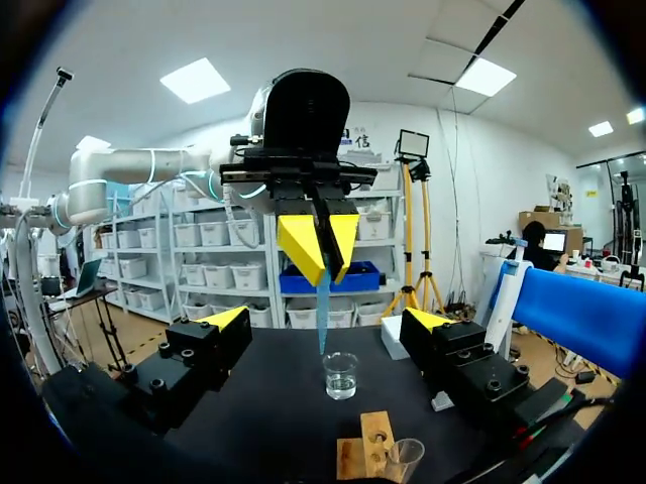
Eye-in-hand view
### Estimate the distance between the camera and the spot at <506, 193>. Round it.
2.2 metres.

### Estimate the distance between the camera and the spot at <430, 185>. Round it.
2.2 metres.

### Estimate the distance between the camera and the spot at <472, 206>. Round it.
2.2 metres.

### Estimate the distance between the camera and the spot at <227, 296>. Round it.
2.1 metres.

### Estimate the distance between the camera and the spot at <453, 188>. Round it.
2.2 metres.

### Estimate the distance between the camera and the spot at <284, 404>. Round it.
0.3 metres.

